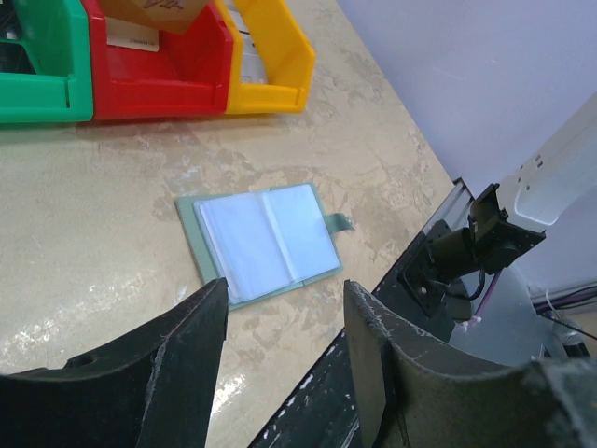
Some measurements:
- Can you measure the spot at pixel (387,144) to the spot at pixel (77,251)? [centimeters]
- About 50.3 cm.
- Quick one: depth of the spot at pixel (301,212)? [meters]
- About 0.378 m.
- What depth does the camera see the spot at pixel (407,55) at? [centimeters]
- About 71.4 cm.
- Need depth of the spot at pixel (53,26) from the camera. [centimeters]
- About 23.8 cm.
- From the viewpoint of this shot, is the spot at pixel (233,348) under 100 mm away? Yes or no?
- No.
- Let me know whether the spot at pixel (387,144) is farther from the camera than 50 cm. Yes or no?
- Yes.
